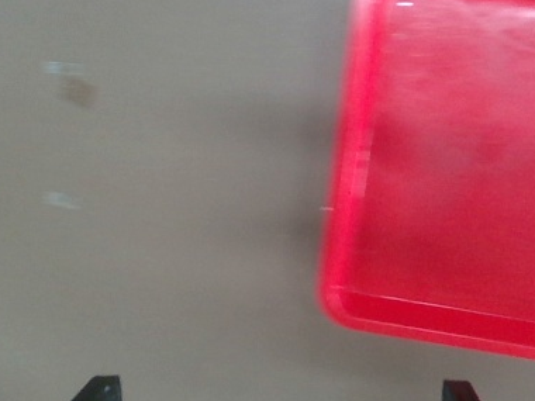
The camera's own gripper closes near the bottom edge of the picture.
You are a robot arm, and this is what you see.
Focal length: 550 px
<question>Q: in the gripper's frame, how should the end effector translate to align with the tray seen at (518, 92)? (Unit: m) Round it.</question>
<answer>right by 0.18 and up by 0.11</answer>
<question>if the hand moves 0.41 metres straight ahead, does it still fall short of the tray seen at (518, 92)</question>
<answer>No.</answer>
